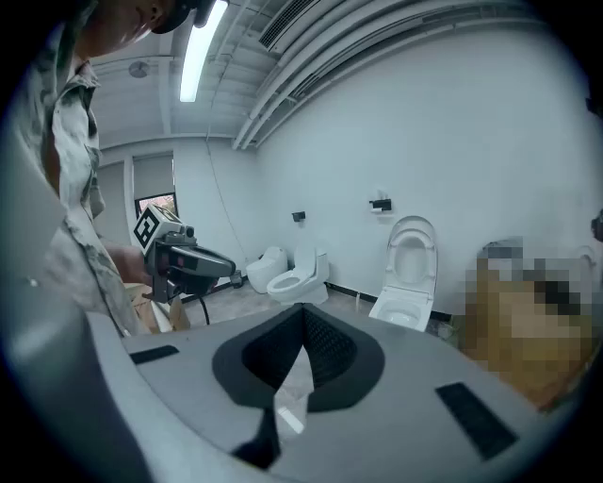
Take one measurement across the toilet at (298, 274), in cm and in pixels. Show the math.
Real span: about 57.1 cm
Edges: (280, 274), (328, 274)
Apparent span = 328 - 280 = 48 px
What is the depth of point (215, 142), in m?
2.153
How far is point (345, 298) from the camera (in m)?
1.701
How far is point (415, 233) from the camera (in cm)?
89.5
